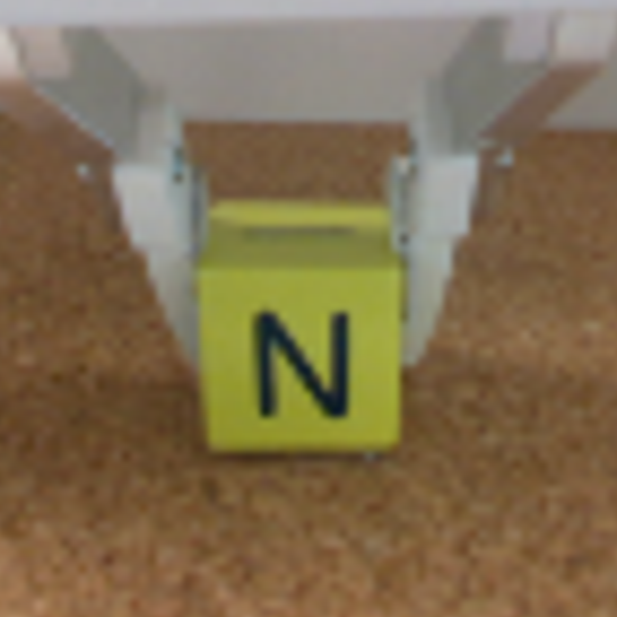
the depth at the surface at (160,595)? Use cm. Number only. 13.6
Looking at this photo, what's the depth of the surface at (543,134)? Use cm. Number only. 38.9
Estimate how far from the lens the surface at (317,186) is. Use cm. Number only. 31.7
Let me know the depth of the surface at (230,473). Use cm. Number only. 16.3
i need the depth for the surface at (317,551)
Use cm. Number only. 14.5
